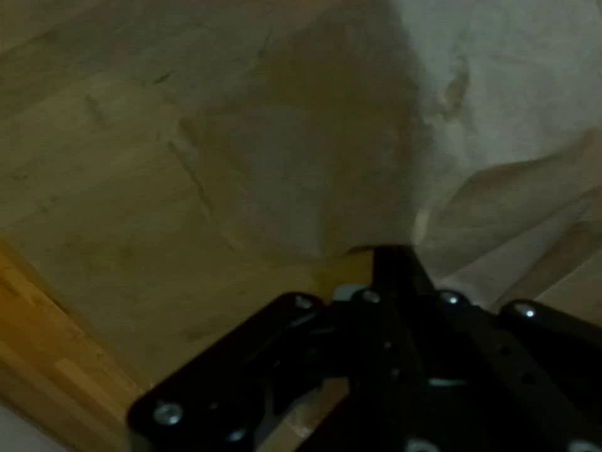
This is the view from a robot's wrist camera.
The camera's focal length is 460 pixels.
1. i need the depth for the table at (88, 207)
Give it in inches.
9.6
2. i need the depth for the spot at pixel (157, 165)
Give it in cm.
23.5
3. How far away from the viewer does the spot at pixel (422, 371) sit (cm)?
9.1
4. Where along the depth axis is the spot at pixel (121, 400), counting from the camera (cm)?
123.8
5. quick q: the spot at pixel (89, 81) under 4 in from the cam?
nope
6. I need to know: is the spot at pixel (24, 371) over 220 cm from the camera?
nope
